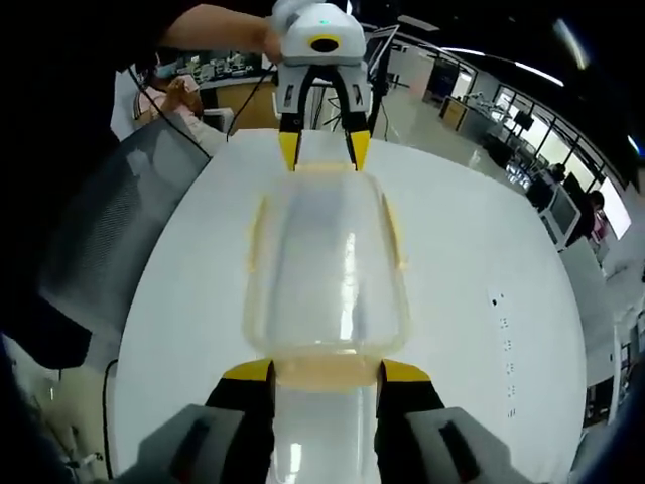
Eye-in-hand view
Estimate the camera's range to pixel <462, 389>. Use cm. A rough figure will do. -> approximately 20 cm
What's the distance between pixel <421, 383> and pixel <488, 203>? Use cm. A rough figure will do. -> approximately 62 cm
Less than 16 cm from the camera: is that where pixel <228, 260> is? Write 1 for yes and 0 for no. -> 0
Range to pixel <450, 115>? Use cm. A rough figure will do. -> approximately 342 cm
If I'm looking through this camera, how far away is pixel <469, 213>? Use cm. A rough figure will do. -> approximately 41 cm
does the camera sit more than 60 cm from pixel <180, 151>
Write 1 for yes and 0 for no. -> 0
